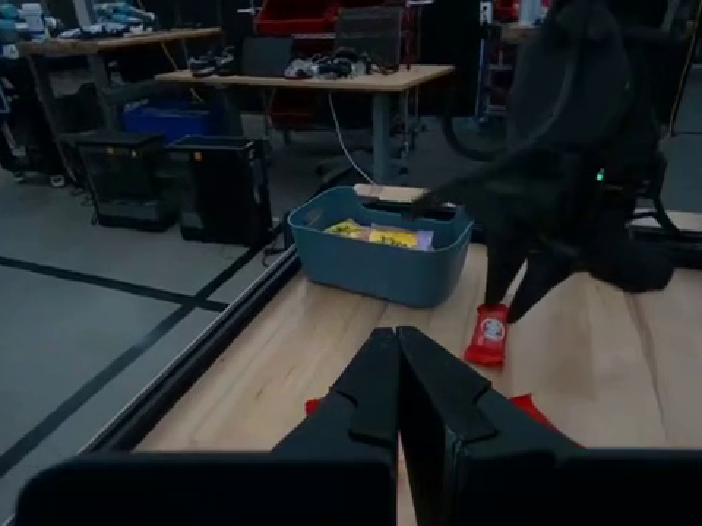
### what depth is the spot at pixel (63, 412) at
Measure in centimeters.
151.9 centimeters

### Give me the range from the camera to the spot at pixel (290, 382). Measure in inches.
17.0 inches

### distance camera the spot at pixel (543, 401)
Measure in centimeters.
39.7 centimeters

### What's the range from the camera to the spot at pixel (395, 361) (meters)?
0.085 meters

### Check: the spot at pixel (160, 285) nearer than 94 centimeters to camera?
no

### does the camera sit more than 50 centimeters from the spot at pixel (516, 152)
no

